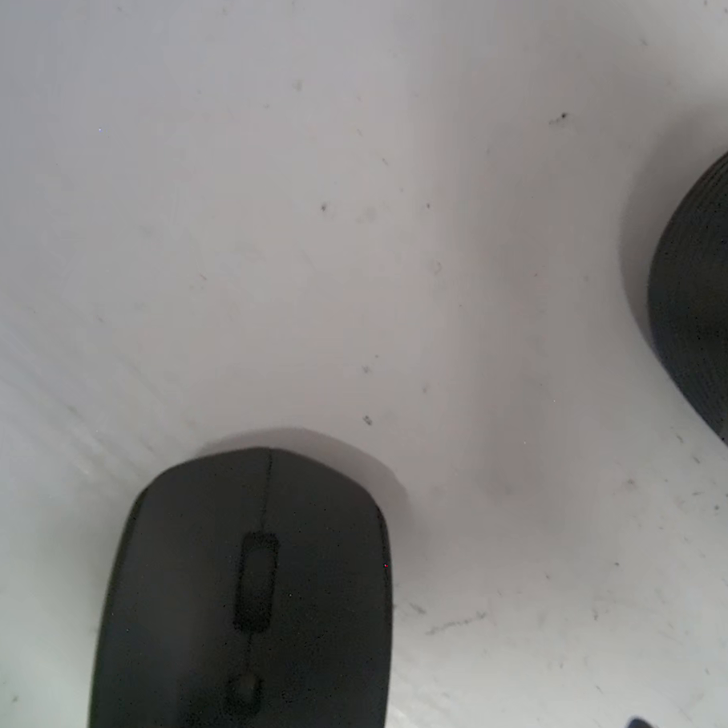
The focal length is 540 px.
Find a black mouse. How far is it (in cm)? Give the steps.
Position in the image: (247, 624)
Edge pixels: (94, 672), (385, 704)
Size in the image = sqrt((385 - 94)^2 + (704 - 672)^2) = 293 px
Physical size: about 5.7 cm
Distance = focal length * physical size / size in the image = 540 * 5.7 / 293 = 10.5 cm
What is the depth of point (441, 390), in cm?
12.8
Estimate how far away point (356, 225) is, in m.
0.120
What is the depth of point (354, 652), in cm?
10.8
